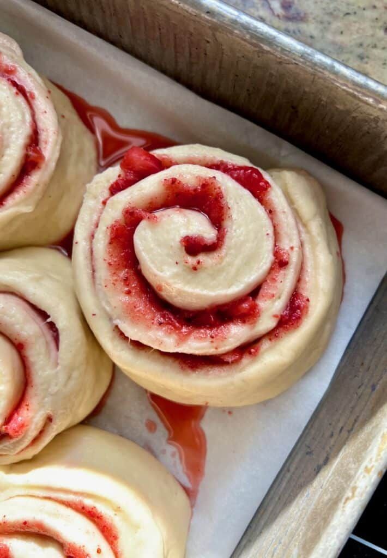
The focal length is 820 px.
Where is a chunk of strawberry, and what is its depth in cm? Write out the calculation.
Position in the image: (140, 162)
Edge pixels: (122, 158), (162, 168)
Size in pixels = sqrt((162 - 122)^2 + (168 - 158)^2) = 41 px
Physical size ≈ 1.2 cm
Distance from the camera = focal length * physical size / size in pixels = 820 * 1.2 / 41 = 24.0 cm
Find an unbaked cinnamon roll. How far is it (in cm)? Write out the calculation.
Position in the image: (207, 272)
Edge pixels: (86, 194), (323, 348)
Size in pixels = sqrt((323 - 86)^2 + (348 - 194)^2) = 283 px
Physical size ≈ 8.2 cm
Distance from the camera = focal length * physical size / size in pixels = 820 * 8.2 / 283 = 23.8 cm
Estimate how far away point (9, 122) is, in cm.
24.5
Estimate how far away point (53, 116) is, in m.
0.250
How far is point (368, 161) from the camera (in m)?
0.249
